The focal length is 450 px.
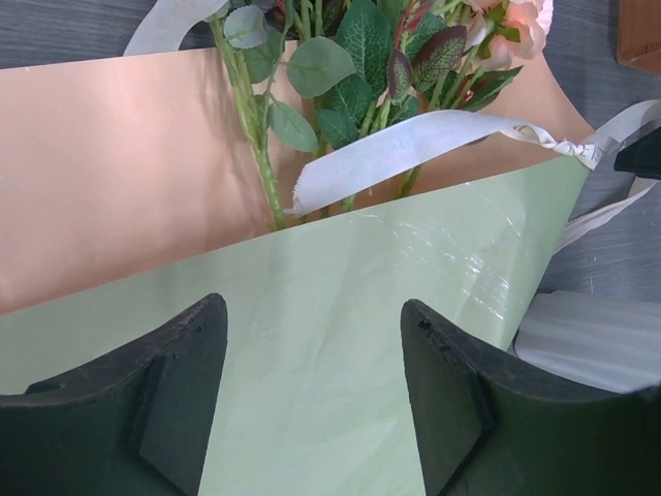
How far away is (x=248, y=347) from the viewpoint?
0.223 metres

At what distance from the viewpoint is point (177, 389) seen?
0.309 feet

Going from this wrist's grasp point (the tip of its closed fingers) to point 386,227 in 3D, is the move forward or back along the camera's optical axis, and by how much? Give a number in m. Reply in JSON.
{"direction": "forward", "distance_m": 0.089}

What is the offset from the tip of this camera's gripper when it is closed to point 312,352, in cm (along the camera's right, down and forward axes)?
(-0.3, 3.7, 8.7)

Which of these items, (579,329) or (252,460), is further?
(579,329)

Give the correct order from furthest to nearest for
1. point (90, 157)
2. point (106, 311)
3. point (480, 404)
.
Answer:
point (90, 157) → point (106, 311) → point (480, 404)

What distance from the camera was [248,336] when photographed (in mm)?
223

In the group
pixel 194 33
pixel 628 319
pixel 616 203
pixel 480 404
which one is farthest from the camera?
pixel 616 203

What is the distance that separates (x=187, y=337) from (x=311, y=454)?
171 mm

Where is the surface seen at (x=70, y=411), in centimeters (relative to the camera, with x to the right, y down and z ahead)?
(-3.2, 2.0, 5.4)

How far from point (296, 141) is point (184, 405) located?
0.535 feet

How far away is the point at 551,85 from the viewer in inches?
13.94

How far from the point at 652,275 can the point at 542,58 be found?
257 millimetres

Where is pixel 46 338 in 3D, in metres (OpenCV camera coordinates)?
(-0.122, 0.039, 0.187)

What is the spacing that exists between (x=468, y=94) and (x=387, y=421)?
218mm

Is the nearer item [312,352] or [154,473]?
[154,473]

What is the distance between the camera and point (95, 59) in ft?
0.727

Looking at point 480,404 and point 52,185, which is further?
point 52,185

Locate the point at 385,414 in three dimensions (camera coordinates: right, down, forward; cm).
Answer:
(3.2, 9.6, 25.6)

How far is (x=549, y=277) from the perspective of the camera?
384 mm

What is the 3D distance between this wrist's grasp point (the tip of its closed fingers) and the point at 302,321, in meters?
0.086

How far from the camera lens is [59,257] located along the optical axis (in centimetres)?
21.3

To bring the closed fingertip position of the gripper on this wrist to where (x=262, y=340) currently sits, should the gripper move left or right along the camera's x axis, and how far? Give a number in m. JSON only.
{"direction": "left", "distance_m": 0.028}

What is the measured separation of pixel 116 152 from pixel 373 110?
0.450 feet

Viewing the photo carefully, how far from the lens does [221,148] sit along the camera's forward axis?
0.248 meters

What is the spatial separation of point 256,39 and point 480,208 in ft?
0.482

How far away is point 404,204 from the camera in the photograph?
0.780 ft
